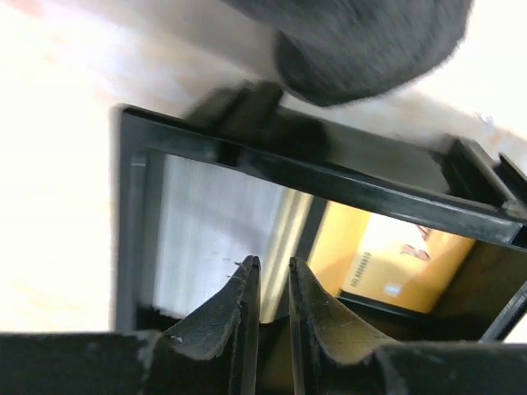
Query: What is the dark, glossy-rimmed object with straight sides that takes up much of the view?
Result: It is a black box or tray with compartments.
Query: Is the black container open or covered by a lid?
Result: It is open, so its inside can be seen.
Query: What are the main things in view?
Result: A black open container, flat pale and yellow-orange items inside it, a dark fuzzy object, black gripper fingers, a pale surface
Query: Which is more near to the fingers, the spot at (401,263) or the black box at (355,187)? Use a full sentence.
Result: Measured against the spot at (401,263) and the black box at (355,187), the gripper tips sit closer to the black box.
